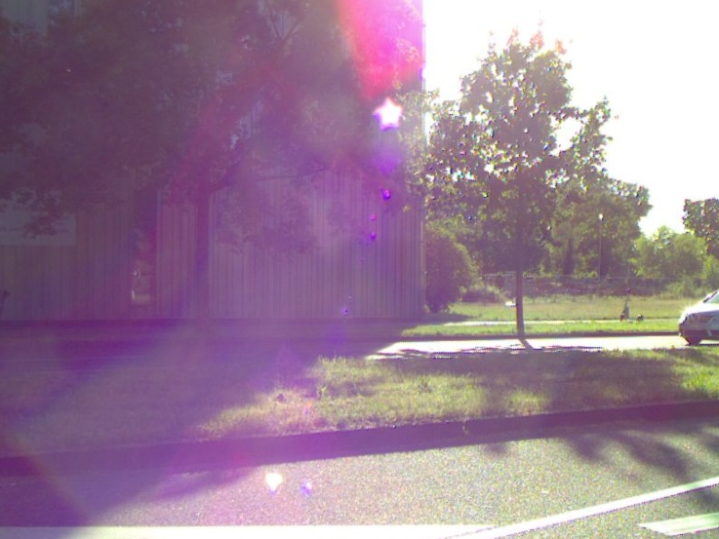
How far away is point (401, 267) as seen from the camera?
34892 millimetres

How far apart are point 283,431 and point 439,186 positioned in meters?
21.0

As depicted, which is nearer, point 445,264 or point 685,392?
point 685,392

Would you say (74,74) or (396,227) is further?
(396,227)

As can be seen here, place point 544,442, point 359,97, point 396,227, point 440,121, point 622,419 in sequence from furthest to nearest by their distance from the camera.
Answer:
1. point 396,227
2. point 440,121
3. point 359,97
4. point 622,419
5. point 544,442

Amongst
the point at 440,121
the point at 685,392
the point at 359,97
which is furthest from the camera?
the point at 440,121

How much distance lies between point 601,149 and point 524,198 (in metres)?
3.18

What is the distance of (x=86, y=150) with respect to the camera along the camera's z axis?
21707 millimetres

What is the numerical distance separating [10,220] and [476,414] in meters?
22.4

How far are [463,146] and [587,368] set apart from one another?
16795 millimetres

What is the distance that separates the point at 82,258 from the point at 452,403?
22.3m

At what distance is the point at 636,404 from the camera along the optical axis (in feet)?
31.4

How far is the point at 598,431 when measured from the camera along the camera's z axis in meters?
8.34

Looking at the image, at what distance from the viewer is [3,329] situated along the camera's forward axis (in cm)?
2362

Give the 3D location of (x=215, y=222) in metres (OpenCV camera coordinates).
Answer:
(-4.67, -1.44, 31.04)

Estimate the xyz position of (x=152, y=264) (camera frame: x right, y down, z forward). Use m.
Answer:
(-6.46, -0.15, 29.96)

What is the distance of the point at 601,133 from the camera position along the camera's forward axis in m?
29.2

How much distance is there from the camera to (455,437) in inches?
315

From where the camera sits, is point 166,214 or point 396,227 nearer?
point 166,214

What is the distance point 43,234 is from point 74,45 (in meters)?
9.39

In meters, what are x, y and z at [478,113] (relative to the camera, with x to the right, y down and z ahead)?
(3.68, -4.63, 29.74)

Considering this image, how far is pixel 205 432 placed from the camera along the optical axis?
23.6 feet

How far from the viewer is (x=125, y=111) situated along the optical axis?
2188cm
